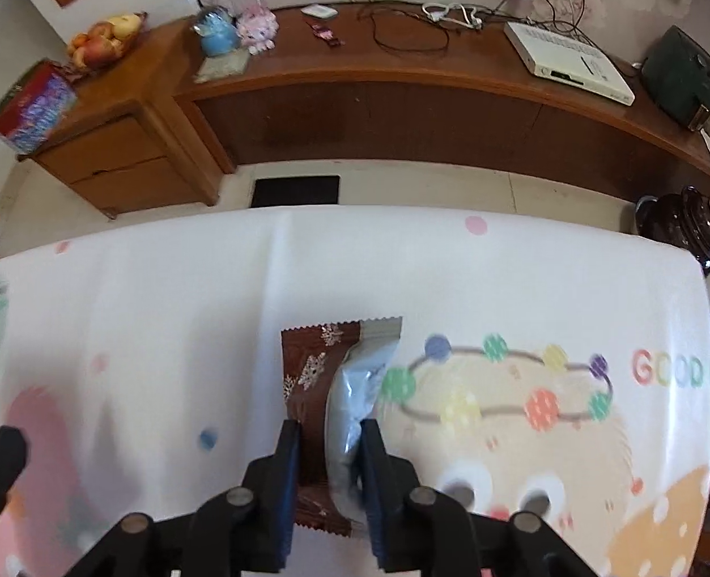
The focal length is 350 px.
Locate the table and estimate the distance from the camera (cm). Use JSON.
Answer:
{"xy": [158, 301], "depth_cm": 17.7}

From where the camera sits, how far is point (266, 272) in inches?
7.00

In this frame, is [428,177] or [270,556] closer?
[270,556]

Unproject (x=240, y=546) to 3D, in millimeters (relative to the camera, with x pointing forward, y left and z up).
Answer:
(55, 24, -54)

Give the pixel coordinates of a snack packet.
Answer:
[314, 369]

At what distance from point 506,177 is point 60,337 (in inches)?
43.00

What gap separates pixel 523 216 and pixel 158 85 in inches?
31.31

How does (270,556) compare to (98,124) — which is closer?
(270,556)

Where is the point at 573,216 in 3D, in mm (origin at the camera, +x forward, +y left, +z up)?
(914, -680, 248)

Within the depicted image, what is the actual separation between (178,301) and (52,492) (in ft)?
0.581

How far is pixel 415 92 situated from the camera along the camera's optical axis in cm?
69.5

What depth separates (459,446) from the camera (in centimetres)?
14.5

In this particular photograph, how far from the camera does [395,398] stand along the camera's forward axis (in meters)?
0.154

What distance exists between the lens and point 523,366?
15.5cm

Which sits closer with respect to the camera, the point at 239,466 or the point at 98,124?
the point at 239,466

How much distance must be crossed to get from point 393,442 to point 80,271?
23.4 centimetres

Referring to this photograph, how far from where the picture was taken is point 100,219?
1013 mm

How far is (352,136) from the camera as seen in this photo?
0.877 meters

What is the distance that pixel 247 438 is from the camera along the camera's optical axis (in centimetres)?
15.1
